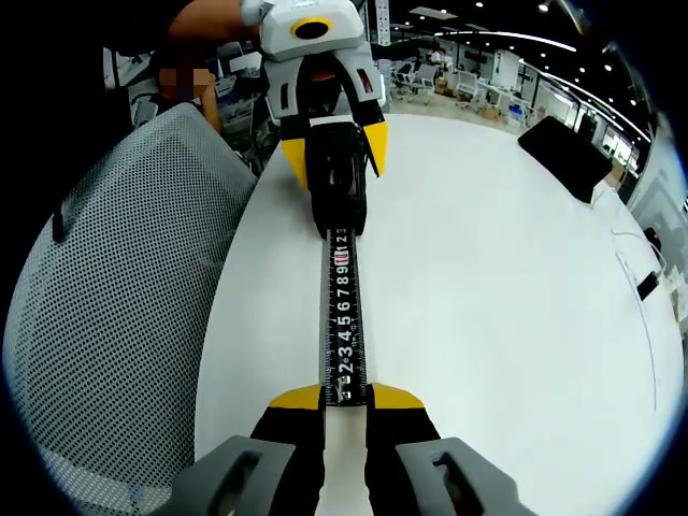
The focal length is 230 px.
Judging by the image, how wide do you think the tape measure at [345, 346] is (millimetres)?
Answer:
22 millimetres.
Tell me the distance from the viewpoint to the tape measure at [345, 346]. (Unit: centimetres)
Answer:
12.6 centimetres.
